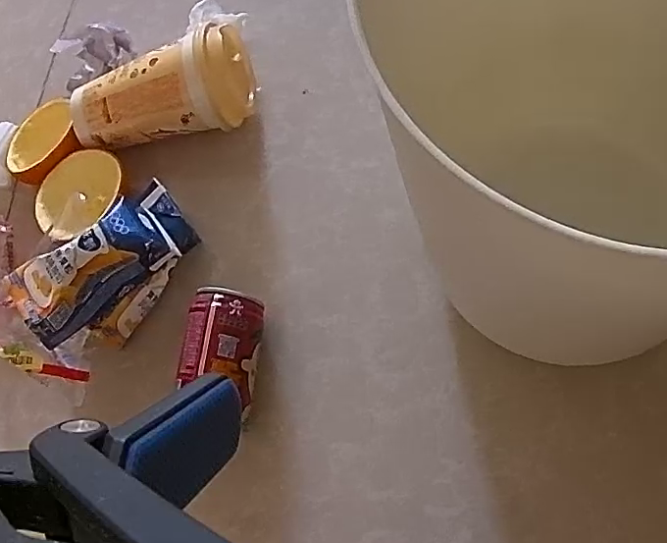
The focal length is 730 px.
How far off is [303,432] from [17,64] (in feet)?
1.451

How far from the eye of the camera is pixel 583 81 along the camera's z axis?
0.462 metres

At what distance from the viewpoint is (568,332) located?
0.361m

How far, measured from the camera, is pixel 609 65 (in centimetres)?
44.2

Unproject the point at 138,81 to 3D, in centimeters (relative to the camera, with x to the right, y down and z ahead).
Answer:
(-14.9, -13.7, 51.6)

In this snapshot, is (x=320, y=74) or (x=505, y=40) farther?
(x=320, y=74)

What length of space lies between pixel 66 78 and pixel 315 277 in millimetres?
310

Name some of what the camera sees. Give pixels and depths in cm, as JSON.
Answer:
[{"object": "white bin", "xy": [631, 93], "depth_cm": 45.4}]

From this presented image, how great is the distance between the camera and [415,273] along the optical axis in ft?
1.659

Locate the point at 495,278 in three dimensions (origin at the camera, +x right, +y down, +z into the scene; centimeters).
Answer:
(7.3, 0.3, 32.1)

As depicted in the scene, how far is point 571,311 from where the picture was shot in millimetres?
314

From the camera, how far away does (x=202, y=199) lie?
0.551 m

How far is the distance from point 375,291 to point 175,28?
306 mm

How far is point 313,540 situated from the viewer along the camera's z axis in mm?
457

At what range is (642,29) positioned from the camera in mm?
400

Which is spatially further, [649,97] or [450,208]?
[649,97]

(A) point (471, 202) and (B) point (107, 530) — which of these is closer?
(B) point (107, 530)

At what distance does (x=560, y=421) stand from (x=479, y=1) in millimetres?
272
